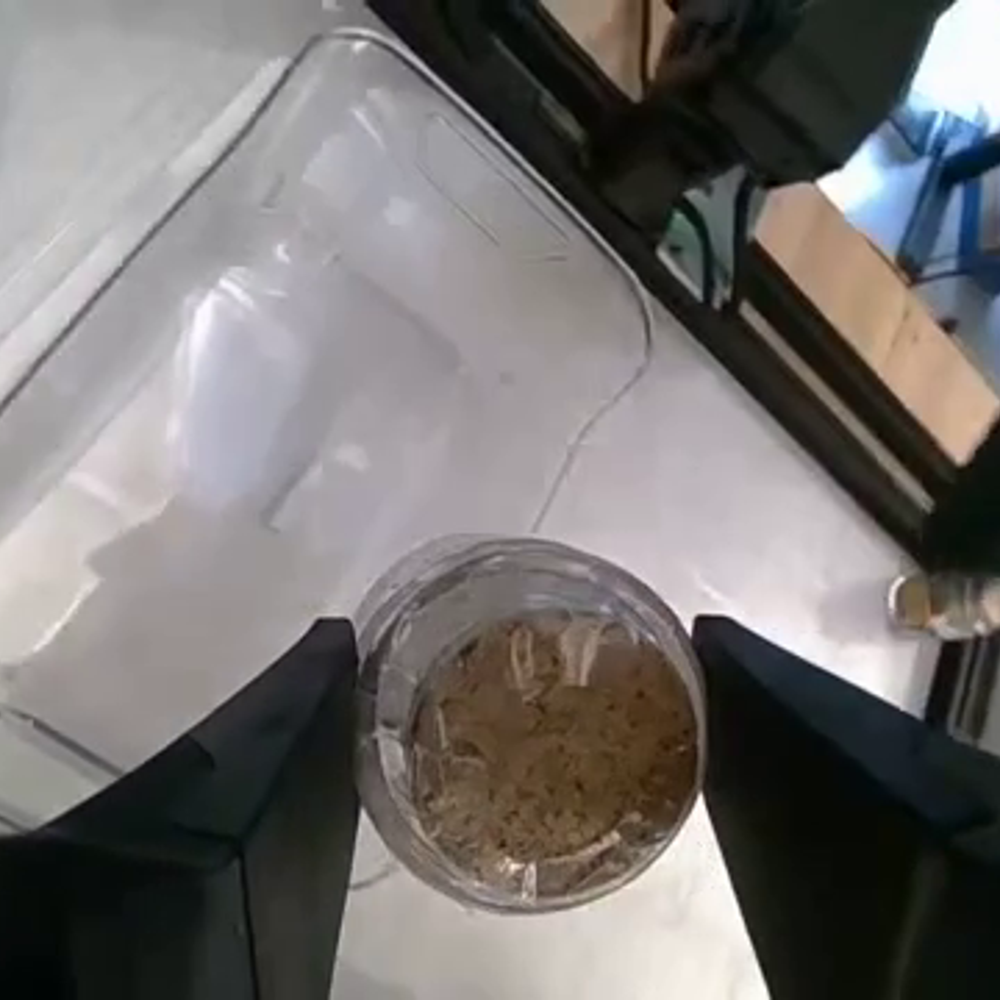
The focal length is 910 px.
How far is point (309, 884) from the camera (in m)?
0.077
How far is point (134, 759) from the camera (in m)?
0.334
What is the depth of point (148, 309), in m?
0.367
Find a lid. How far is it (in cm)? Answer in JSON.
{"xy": [312, 401], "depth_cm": 39.9}
